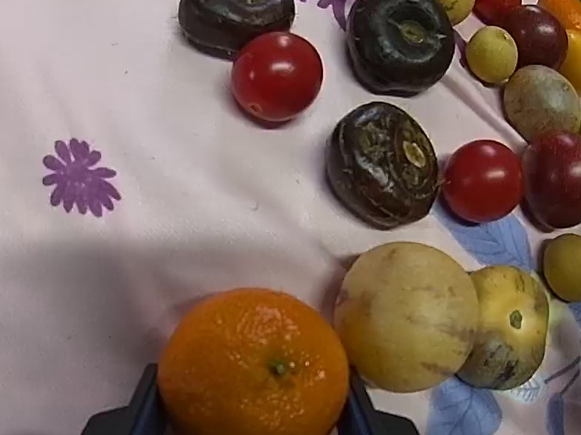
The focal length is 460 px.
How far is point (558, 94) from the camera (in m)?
0.158
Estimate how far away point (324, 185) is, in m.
0.151
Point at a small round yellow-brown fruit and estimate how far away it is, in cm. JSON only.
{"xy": [571, 266], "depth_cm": 14.7}
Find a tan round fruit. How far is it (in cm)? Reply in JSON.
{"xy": [406, 306], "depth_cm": 10.7}
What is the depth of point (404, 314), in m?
0.107
